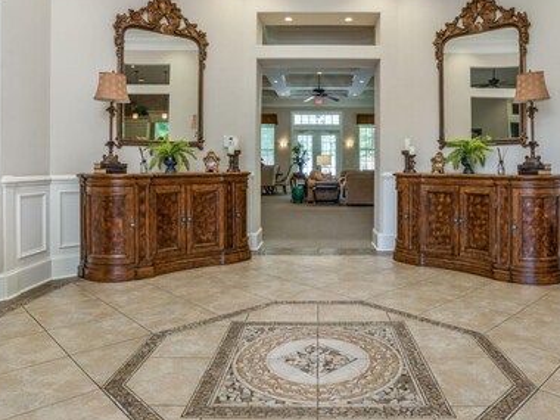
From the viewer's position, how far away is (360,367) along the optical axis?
7.42ft

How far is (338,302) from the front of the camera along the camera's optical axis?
131 inches

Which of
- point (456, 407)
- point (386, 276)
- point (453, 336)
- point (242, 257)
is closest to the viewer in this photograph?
point (456, 407)

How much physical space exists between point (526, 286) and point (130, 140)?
3957 mm

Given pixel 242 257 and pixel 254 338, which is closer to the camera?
pixel 254 338

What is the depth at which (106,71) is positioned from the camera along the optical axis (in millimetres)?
4342

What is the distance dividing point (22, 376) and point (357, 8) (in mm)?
4732

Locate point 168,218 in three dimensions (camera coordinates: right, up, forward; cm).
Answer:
(-104, -7, 427)

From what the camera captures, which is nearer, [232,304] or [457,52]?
[232,304]

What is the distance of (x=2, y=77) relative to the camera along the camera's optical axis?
11.4 feet

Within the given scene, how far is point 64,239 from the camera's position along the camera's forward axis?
4.24 meters

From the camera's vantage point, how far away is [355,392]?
2.02 metres

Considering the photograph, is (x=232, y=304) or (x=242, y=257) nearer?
(x=232, y=304)

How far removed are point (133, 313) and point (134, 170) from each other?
186 centimetres

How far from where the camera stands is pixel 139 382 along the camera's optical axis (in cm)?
218

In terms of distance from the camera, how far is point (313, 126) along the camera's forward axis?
1566 centimetres

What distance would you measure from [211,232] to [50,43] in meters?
2.28

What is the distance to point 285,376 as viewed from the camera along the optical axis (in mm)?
2200

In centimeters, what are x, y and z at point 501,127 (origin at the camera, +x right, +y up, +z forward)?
(228, 85, 425)

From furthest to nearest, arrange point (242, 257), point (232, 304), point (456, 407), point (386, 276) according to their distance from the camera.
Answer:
1. point (242, 257)
2. point (386, 276)
3. point (232, 304)
4. point (456, 407)

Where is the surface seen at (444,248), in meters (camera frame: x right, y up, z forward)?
(1.65, -0.38, 4.28)

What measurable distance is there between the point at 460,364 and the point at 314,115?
46.2 ft

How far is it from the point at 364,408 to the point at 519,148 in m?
3.42
